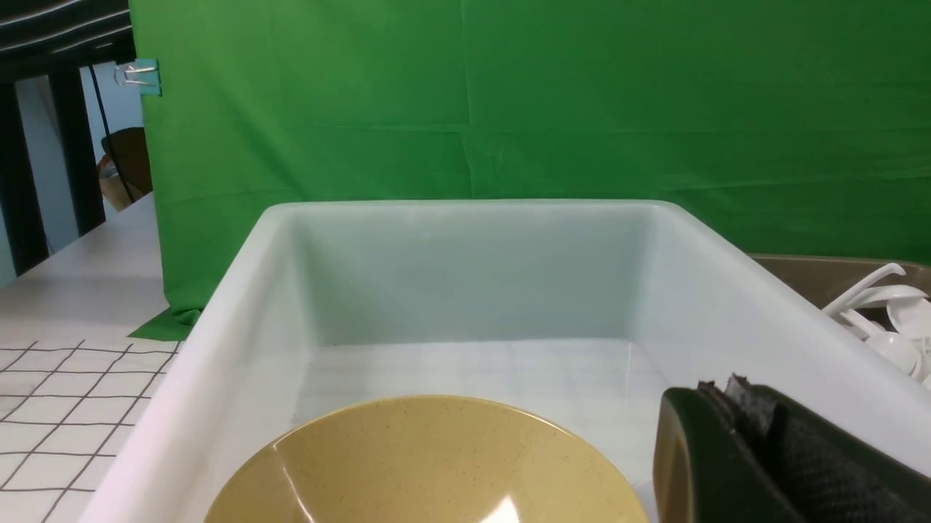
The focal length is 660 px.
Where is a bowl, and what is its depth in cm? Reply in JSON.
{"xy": [412, 458], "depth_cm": 41.7}
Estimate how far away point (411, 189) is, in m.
0.678
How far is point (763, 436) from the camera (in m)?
0.100
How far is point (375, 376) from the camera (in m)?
0.628
